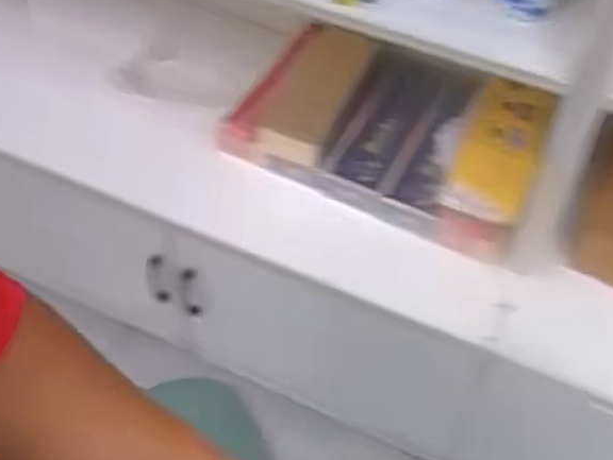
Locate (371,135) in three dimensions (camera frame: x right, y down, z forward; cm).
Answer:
(9.7, -14.0, 117.3)

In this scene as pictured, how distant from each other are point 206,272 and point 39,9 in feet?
2.03

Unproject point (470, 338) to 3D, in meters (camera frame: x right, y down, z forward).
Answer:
(0.214, 0.139, 1.050)

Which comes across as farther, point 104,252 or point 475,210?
point 104,252

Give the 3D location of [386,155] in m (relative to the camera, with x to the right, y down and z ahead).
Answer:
(0.117, -0.108, 1.151)

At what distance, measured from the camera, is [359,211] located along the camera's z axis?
45.77 inches

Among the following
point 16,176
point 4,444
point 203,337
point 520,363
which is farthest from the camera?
point 203,337

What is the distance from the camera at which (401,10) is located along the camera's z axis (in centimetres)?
92.1

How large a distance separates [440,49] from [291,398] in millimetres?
753

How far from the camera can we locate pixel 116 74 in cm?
132.8

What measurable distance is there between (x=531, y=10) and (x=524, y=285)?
390mm

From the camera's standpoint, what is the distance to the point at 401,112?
1.15 metres

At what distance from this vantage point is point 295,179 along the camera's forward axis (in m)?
1.19

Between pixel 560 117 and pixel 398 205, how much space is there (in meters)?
0.32

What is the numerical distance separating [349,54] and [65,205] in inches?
19.33

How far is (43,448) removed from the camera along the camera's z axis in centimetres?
50.1

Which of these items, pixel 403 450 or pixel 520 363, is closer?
pixel 520 363

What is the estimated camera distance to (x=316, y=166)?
114.8 centimetres

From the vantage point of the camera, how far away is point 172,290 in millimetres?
1327

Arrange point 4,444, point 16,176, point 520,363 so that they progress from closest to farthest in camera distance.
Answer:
point 4,444 → point 520,363 → point 16,176

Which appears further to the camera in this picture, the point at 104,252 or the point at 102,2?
the point at 102,2

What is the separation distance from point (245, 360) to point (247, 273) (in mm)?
279

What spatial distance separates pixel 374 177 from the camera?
3.722ft
